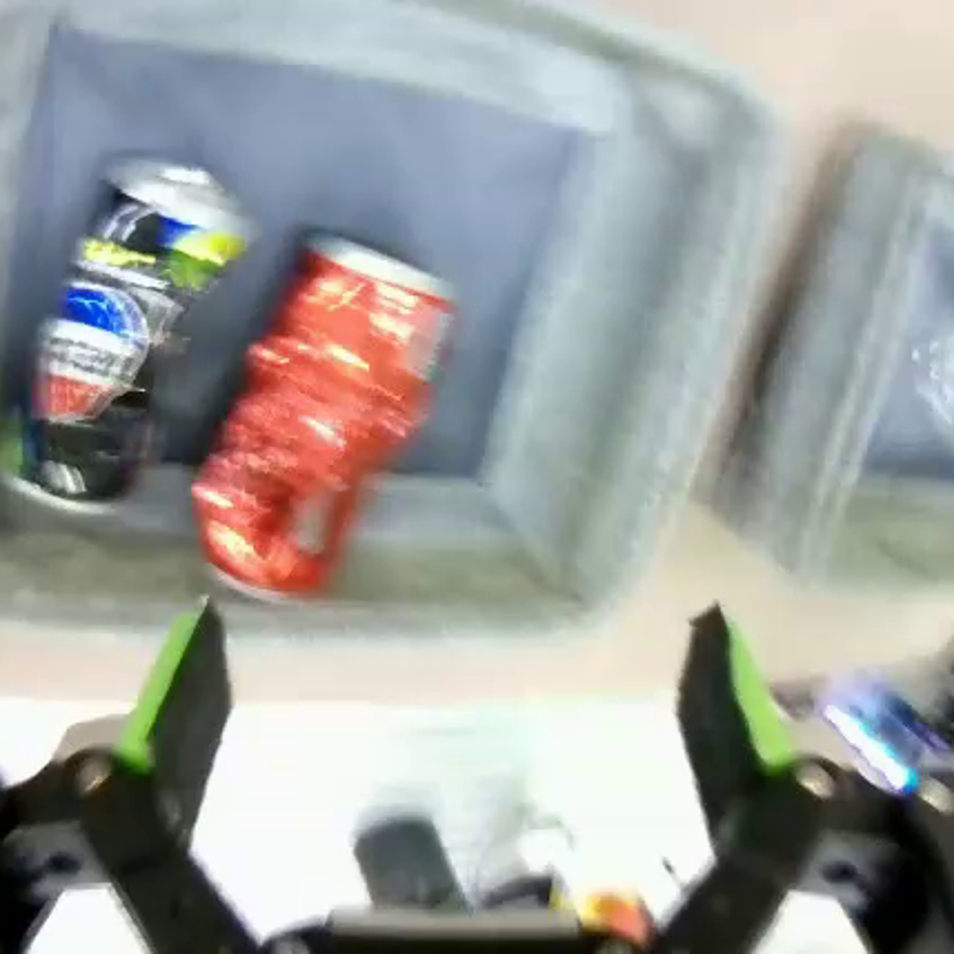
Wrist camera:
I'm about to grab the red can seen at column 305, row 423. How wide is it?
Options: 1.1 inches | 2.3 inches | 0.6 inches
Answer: 2.3 inches
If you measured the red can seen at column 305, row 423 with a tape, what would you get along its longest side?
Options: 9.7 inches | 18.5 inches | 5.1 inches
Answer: 5.1 inches
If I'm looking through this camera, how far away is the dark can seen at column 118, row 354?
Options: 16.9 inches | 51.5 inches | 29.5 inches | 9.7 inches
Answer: 9.7 inches
